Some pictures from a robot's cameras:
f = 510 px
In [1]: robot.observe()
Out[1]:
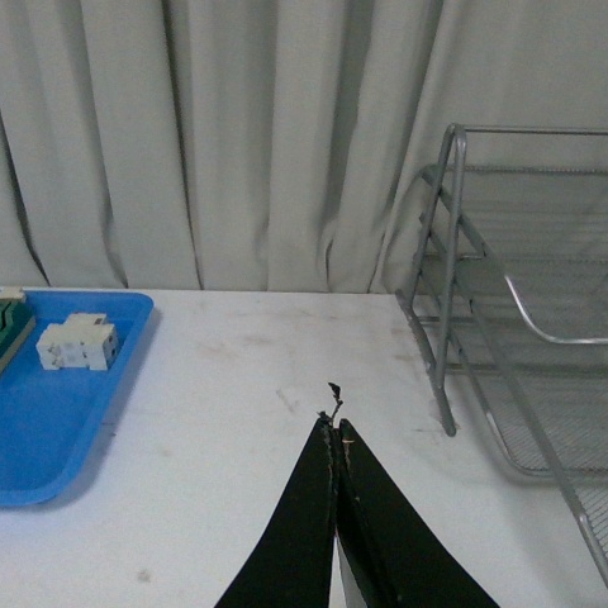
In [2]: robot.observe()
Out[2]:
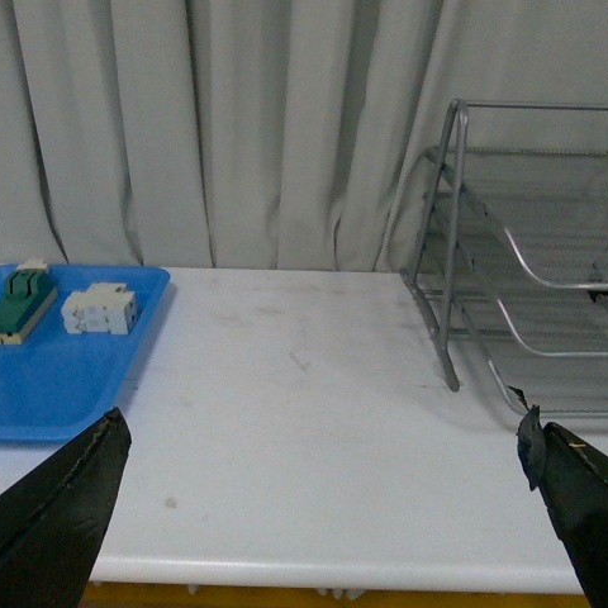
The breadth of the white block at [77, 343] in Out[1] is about 9.0 cm.
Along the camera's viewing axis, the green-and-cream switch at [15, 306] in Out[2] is 63.0 cm out.
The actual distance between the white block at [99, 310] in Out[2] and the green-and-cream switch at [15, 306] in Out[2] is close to 11.3 cm.
